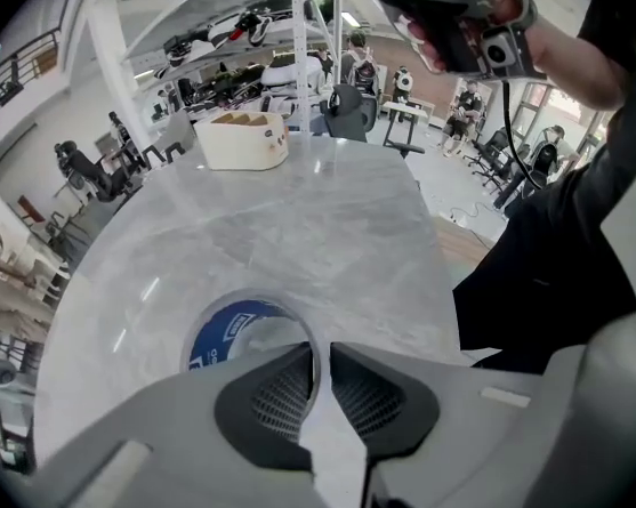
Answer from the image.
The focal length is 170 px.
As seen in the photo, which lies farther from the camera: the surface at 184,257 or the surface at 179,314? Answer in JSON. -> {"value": "surface at 184,257"}
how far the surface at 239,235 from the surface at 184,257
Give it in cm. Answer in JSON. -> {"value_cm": 8.7}
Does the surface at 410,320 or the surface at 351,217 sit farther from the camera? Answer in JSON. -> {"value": "surface at 351,217"}
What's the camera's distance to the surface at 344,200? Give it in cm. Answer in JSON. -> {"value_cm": 26.5}
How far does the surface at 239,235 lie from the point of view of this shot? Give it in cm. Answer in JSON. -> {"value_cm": 22.8}
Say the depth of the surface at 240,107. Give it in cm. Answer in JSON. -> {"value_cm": 84.8}
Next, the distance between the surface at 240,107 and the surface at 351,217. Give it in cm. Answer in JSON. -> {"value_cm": 118.8}
